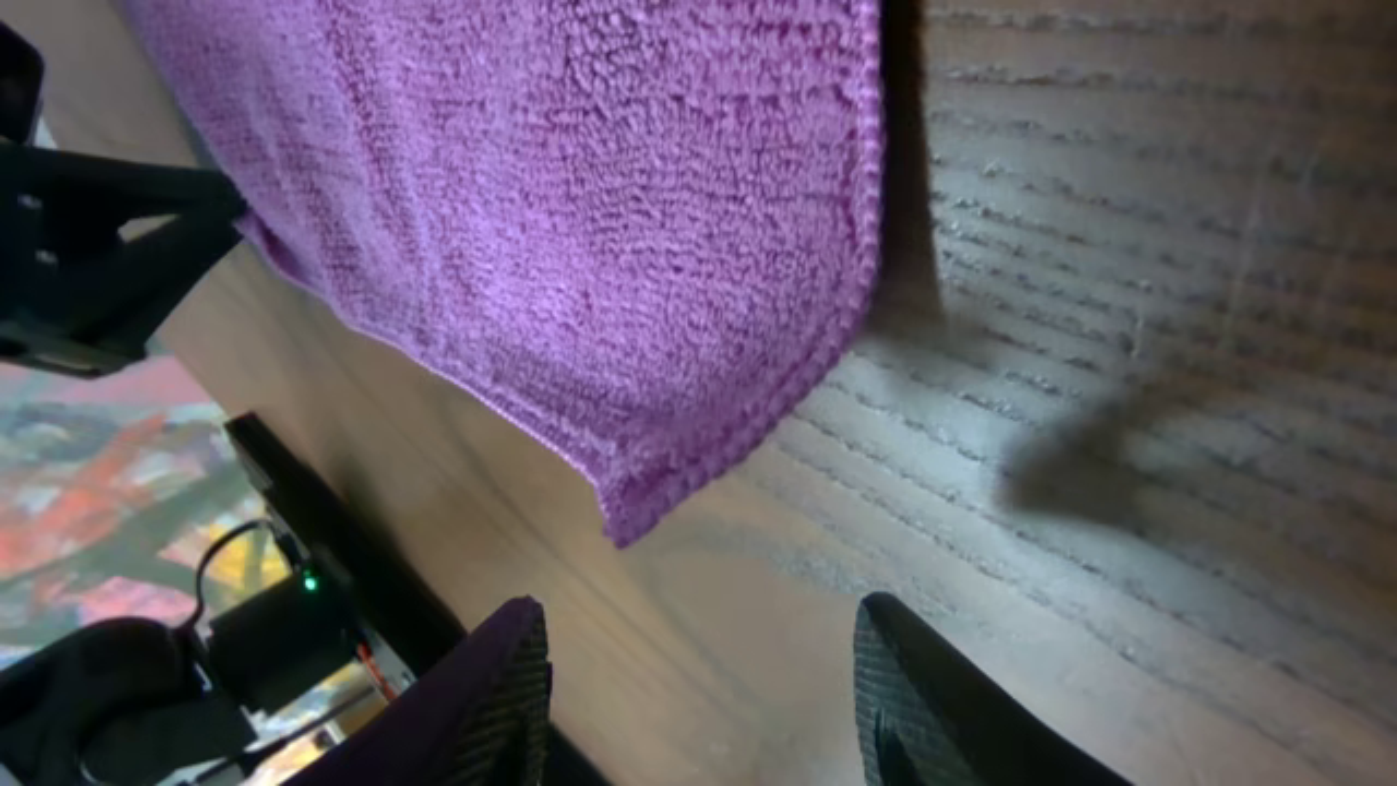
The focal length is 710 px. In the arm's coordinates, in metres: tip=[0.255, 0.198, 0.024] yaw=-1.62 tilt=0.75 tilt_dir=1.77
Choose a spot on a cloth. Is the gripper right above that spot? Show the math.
Cloth: pixel (559, 184)
Going straight down, the gripper lands at: (848, 500)
Offset right in the image ~ -0.064 m
Offset up in the image ~ 0.040 m
Image right, in the arm's axes = (cos(yaw), sin(yaw)) = (cos(-1.62), sin(-1.62)) = (-0.049, -0.999)
Image up, in the arm's axes = (-sin(yaw), cos(yaw)) = (0.999, -0.049)
Move = offset right * image right + offset up * image up = -0.064 * (-0.049, -0.999) + 0.040 * (0.999, -0.049) = (0.043, 0.062) m
Goal = tip + move = (0.255, 0.198) + (0.043, 0.062) = (0.298, 0.260) m
Distance to move = sqrt(0.043**2 + 0.062**2) = 0.075 m
Lined up (within 0.02 m)? 0.075 >= 0.02, so no
